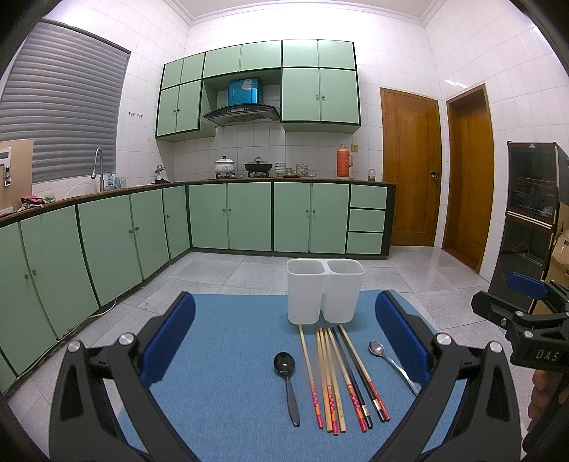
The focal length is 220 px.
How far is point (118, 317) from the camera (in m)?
1.026
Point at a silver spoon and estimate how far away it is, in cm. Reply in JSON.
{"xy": [376, 348], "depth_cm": 33.4}
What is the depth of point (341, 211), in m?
2.045
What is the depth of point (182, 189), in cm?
208.5
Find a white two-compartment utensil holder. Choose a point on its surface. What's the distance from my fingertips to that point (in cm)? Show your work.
Where the fingertips would meet: pixel (285, 290), depth: about 13.1 cm
White two-compartment utensil holder: pixel (326, 284), depth: about 40.1 cm
Forward = object depth - fingertip depth = 40.1 - 13.1 = 27.0 cm
Right of the fingertips: about 7.8 cm
Down from the fingertips: about 6.2 cm
Distance = sqrt(forward^2 + right^2 + down^2) = sqrt(27.0^2 + 7.8^2 + 6.2^2) = 28.8 cm
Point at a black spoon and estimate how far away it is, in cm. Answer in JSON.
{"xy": [283, 361], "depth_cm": 31.1}
